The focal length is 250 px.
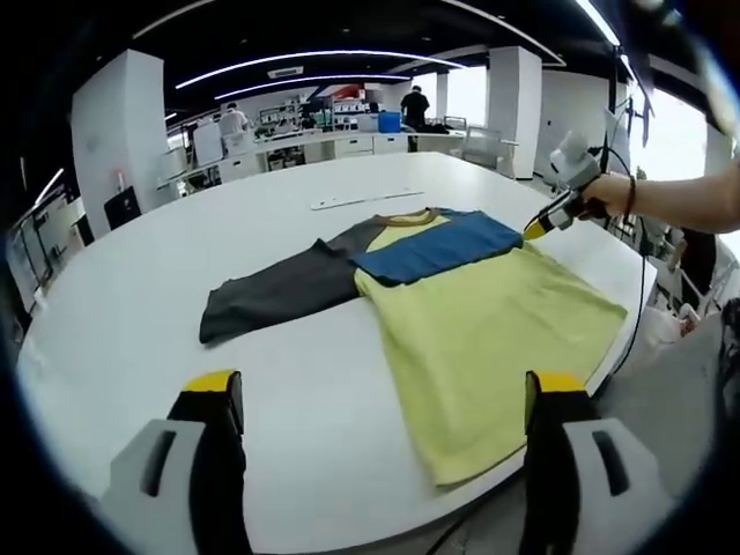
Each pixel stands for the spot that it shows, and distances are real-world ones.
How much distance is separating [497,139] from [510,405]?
10.310 feet

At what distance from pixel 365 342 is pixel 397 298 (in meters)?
0.074

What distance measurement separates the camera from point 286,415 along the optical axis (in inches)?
6.82

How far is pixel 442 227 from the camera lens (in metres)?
0.430

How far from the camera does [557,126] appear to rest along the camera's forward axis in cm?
334.4

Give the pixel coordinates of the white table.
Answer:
(139, 312)

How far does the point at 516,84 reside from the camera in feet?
9.651

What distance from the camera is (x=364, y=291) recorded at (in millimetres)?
300

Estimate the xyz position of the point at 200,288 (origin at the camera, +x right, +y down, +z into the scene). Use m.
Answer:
(-0.288, 0.026, 0.312)

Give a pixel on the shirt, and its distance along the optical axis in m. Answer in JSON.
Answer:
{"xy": [487, 324], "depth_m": 0.254}

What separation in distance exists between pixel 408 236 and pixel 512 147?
4174 millimetres

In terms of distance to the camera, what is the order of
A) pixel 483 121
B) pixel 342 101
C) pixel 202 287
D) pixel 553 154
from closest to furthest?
pixel 553 154 < pixel 202 287 < pixel 483 121 < pixel 342 101

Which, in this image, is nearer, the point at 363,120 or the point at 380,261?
the point at 380,261

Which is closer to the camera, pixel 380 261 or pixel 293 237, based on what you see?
pixel 380 261

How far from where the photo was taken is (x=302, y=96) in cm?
533.1

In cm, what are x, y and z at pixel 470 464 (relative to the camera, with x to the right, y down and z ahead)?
(6.9, 14.8, 13.5)

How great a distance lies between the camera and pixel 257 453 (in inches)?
5.49

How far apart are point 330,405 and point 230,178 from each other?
238.2 cm

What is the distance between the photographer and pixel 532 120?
3.355 metres
